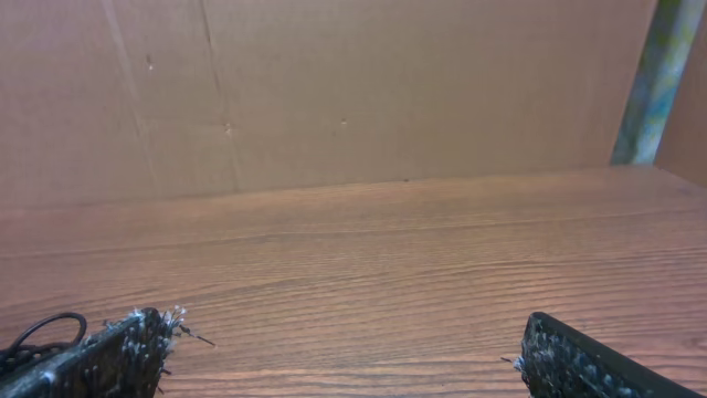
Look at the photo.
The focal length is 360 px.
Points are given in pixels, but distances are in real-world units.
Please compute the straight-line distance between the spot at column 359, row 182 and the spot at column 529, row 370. 555mm
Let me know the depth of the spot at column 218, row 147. 610mm
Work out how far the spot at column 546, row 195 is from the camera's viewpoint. 549mm
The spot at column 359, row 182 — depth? 641mm
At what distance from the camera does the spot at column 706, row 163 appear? 540mm
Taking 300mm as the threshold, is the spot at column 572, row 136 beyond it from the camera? yes
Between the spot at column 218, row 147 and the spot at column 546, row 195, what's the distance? 536mm
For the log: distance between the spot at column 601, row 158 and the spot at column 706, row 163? 133mm
